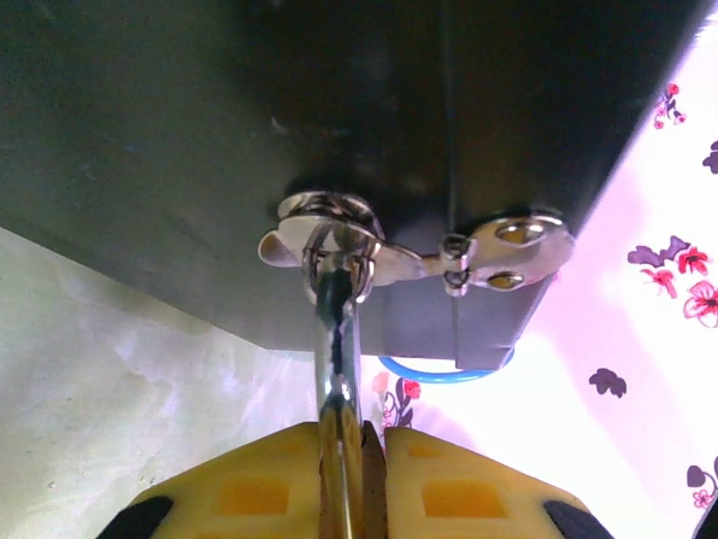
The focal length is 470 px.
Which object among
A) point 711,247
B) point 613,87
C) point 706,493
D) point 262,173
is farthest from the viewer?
point 711,247

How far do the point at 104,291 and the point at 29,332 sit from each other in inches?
0.84

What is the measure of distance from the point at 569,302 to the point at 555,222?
60.1cm

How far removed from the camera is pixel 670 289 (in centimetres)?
59.8

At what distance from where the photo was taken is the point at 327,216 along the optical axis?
0.072 m

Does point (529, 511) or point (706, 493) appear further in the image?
point (706, 493)

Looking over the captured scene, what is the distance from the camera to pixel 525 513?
61 millimetres

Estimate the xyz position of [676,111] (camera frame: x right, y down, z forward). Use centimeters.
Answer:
(43.3, -21.6, 65.0)

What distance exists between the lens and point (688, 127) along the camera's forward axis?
642 millimetres

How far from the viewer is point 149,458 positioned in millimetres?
139

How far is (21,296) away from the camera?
0.093 m

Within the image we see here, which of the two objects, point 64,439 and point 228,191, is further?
point 64,439

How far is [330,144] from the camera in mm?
62

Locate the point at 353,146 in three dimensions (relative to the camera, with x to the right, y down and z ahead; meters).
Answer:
(-0.001, -0.016, 0.062)

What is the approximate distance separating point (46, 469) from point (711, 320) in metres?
0.692

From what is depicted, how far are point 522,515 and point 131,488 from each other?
11.6 centimetres

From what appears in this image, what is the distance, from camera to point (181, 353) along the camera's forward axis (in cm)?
14.9

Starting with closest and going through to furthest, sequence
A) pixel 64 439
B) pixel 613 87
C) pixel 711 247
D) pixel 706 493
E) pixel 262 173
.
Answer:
pixel 613 87 < pixel 262 173 < pixel 64 439 < pixel 706 493 < pixel 711 247

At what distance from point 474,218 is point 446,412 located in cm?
58.1

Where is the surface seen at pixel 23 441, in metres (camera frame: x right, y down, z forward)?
(-0.070, 0.036, 0.097)

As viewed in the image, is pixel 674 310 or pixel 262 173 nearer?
pixel 262 173

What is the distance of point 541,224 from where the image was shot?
7.1 cm
